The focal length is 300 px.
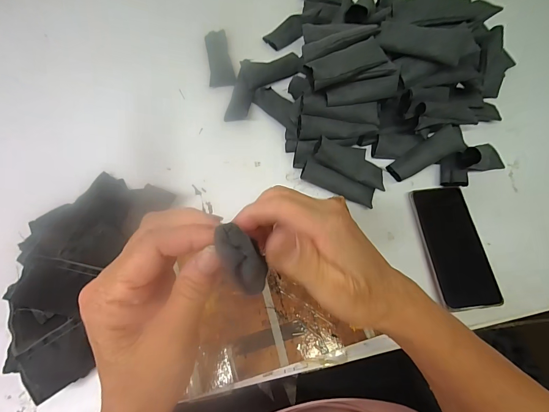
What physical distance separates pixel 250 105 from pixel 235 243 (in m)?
0.37

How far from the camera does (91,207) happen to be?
38.9 centimetres

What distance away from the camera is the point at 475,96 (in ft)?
1.53

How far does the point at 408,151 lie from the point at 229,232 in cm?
38.3

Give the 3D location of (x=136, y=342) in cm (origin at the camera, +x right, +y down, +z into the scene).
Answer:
(-6.6, 6.5, 14.2)

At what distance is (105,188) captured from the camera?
400 mm

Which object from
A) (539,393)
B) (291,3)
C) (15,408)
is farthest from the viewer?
(291,3)

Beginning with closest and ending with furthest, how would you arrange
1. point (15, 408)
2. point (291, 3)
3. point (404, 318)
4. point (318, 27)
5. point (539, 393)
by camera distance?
point (404, 318) < point (539, 393) < point (15, 408) < point (318, 27) < point (291, 3)

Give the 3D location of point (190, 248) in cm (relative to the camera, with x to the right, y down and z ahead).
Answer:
(-4.3, 2.2, 15.4)

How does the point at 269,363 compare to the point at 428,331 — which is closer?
the point at 428,331

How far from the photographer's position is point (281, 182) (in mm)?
424

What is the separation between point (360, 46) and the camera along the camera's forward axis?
0.37 m

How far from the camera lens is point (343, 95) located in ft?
1.24

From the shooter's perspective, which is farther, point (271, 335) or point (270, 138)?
point (270, 138)

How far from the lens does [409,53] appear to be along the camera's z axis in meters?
0.38

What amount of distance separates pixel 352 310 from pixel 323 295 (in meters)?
0.02

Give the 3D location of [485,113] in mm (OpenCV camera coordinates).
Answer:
(335, -147, 472)

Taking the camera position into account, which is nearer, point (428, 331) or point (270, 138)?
point (428, 331)

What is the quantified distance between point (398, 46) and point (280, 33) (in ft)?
0.73

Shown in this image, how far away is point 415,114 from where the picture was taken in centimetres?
40.3

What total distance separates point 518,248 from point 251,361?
40.2 centimetres

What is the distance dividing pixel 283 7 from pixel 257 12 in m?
0.05

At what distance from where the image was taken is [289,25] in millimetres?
511
